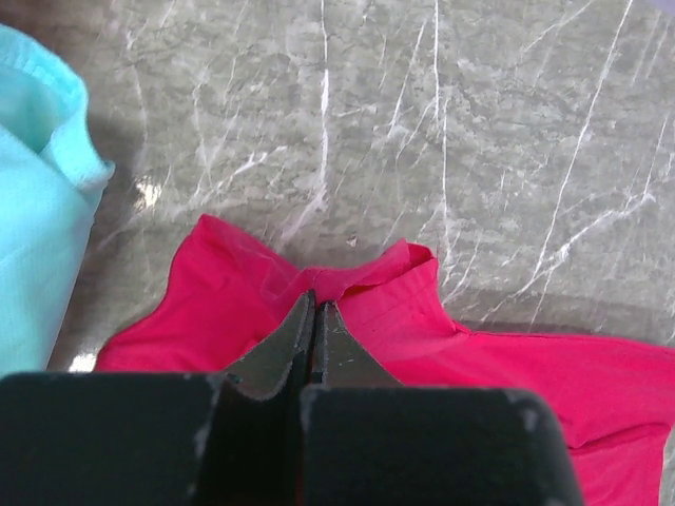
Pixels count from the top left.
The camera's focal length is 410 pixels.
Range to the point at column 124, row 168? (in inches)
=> 10.2 inches
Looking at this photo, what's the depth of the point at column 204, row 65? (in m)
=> 0.271 metres
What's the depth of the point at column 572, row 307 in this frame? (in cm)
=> 42.3 centimetres
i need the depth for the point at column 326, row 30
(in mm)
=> 300 millimetres
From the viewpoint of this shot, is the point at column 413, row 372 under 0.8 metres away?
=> yes
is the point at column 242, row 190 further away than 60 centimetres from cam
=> no
